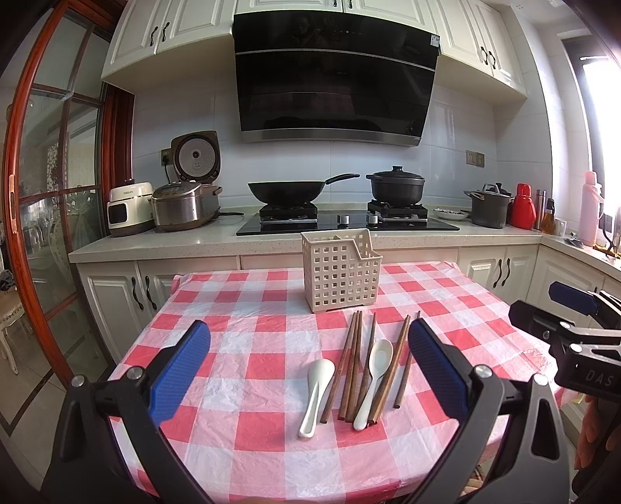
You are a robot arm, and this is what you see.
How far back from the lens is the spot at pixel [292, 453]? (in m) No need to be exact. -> 0.19
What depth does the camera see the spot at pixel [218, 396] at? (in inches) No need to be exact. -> 10
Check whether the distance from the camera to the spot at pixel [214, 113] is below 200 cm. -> Yes
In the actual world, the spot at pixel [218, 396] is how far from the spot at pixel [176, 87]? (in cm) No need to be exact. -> 148
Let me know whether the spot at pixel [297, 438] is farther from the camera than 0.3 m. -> No
